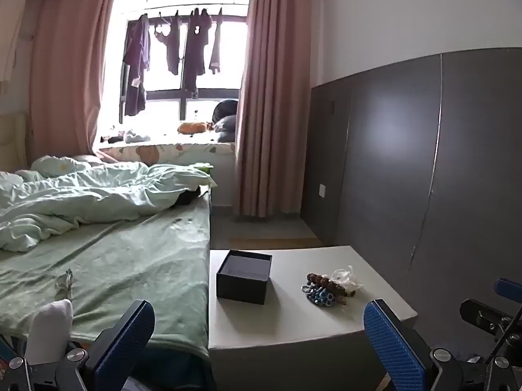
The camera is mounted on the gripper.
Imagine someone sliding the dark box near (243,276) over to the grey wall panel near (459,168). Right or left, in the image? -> Right
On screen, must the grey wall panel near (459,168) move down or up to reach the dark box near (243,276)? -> Down
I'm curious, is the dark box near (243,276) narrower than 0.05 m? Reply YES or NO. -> NO
